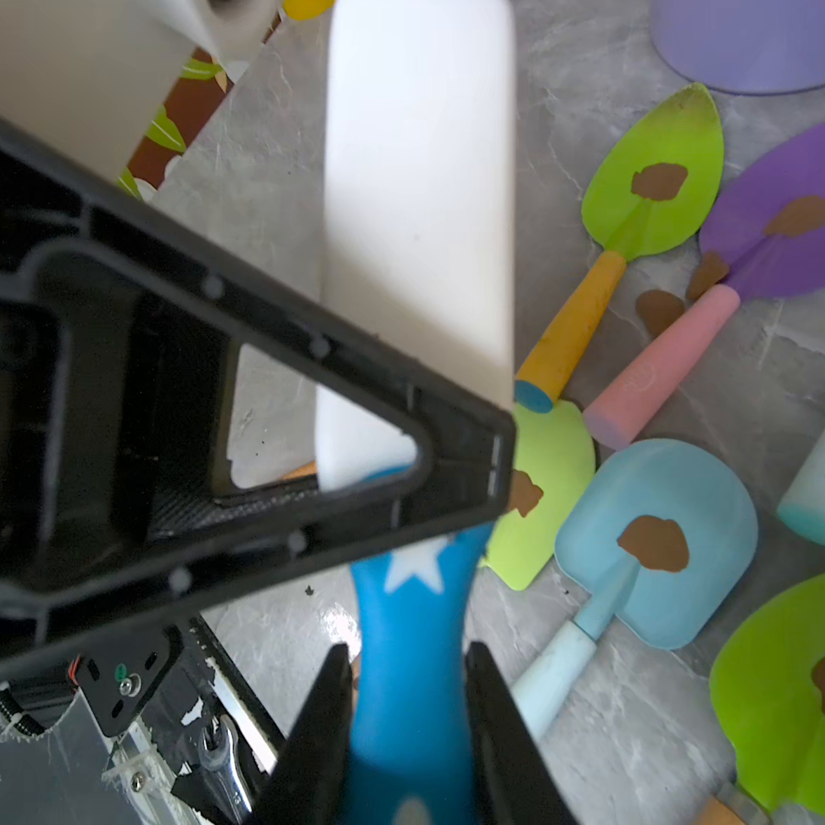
Identify the direction, left or right, in which the pink handle located at 656,364 must move to be horizontally centred in the picture.
Answer:
left
quick one: in the image, would the pink handle located at 656,364 go down or up to get to the hand trowel located at 409,639?
Answer:
down
Toward which side of the frame must the pink handle located at 656,364 be moved to get to the hand trowel located at 409,639? Say left or right.
Answer:
left
If the robot picked up the hand trowel located at 409,639 and carried it to the pink handle located at 656,364, would that object end up farther from the camera or closer to it than where it started?
Answer:
farther
